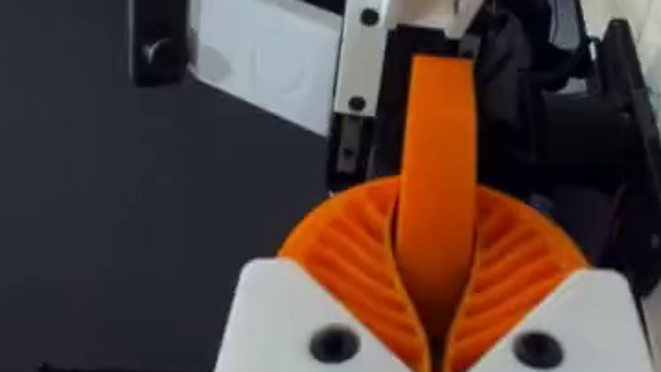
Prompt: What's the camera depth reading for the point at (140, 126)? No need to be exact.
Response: Around 10 ft

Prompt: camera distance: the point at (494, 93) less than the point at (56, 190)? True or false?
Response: True

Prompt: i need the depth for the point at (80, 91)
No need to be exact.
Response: Around 10 ft

